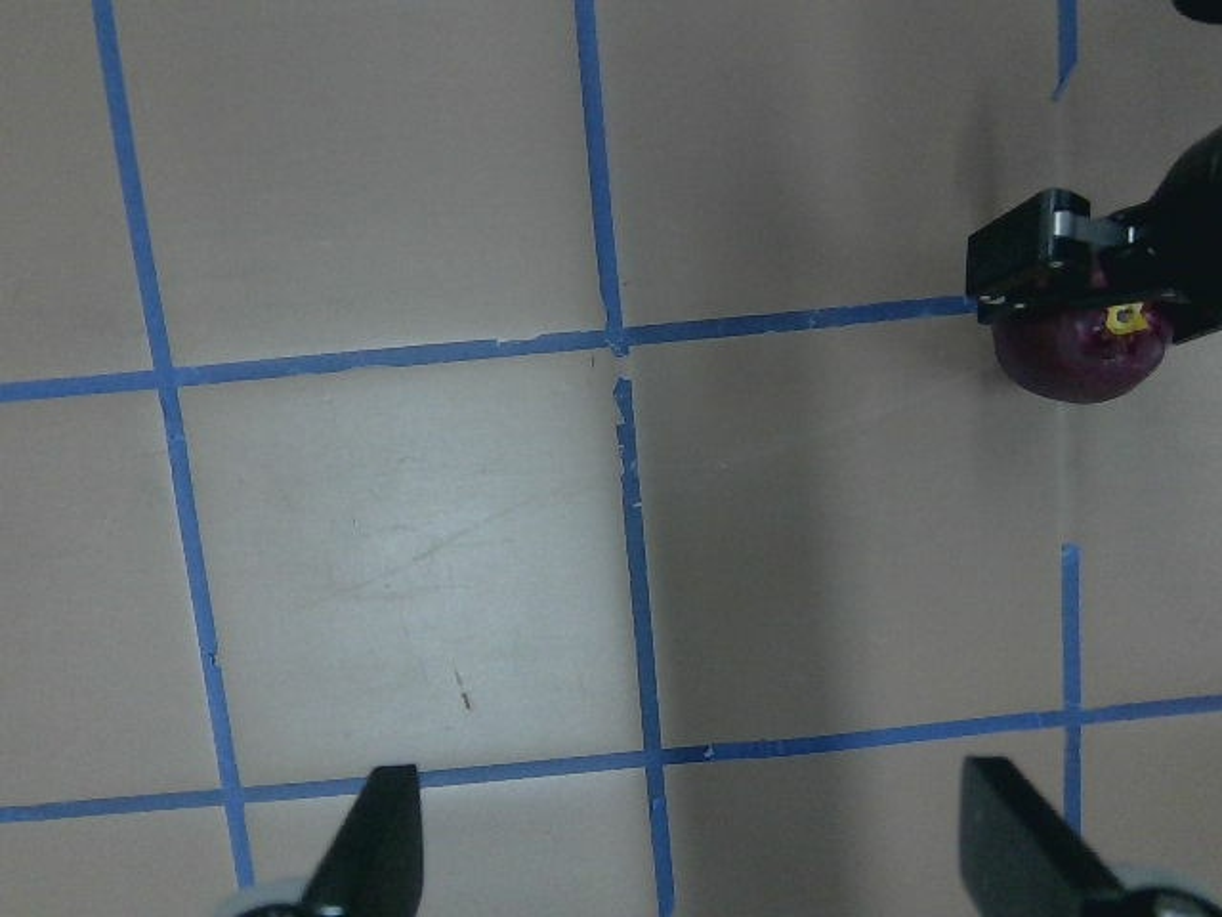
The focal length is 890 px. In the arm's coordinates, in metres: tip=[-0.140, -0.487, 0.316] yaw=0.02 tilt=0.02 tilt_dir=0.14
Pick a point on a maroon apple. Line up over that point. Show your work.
Maroon apple: at (1072, 354)
Spot straight below the gripper: (629, 503)
Gap right in the image ≈ 0.203 m
Gap up in the image ≈ 0.075 m
Image right, in the arm's axes = (cos(yaw), sin(yaw)) = (cos(0.02), sin(0.02)) = (1.000, 0.020)
Image up, in the arm's axes = (-sin(yaw), cos(yaw)) = (-0.020, 1.000)
Move = gap right × image right + gap up × image up = 0.203 × (1.000, 0.020) + 0.075 × (-0.020, 1.000) = (0.202, 0.079) m
New position = tip + move = (-0.140, -0.487) + (0.202, 0.079) = (0.062, -0.408) m
Distance to move = √(0.202² + 0.079²) = 0.217 m
Lined up to begin with (within 0.02 m)? 0.217 ≥ 0.02, so no
